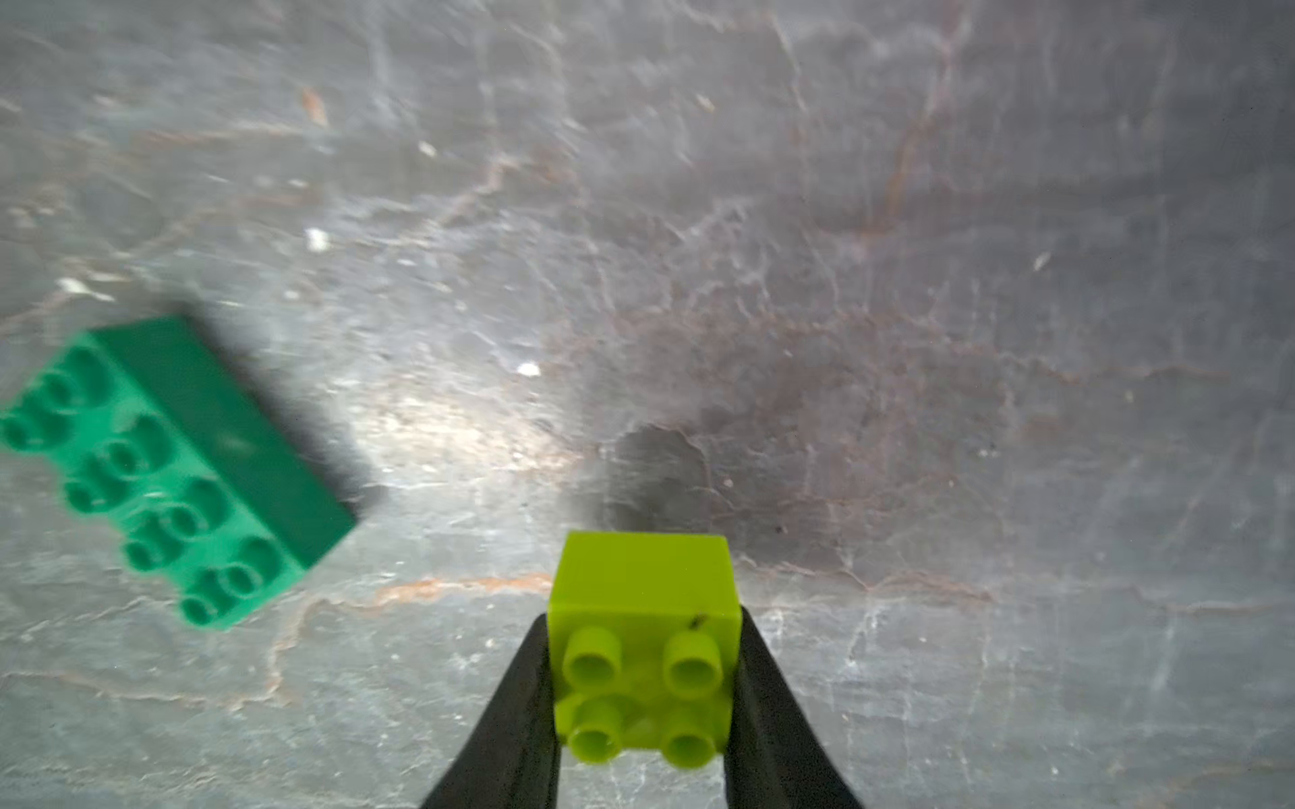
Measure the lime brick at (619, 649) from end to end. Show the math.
Real size: about 3.2 cm
Edges: (550, 647), (737, 653)
Apparent size = sqrt((737 - 550)^2 + (653 - 647)^2) = 187 px
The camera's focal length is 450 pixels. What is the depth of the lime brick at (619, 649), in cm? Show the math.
Distance from the camera = focal length * real size / apparent size = 450 * 3.2 / 187 = 7.7 cm
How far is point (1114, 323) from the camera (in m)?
0.09
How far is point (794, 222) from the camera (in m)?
0.09
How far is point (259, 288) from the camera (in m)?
0.10
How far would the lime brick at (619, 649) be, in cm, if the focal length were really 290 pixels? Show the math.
Distance from the camera = focal length * real size / apparent size = 290 * 3.2 / 187 = 5.0 cm
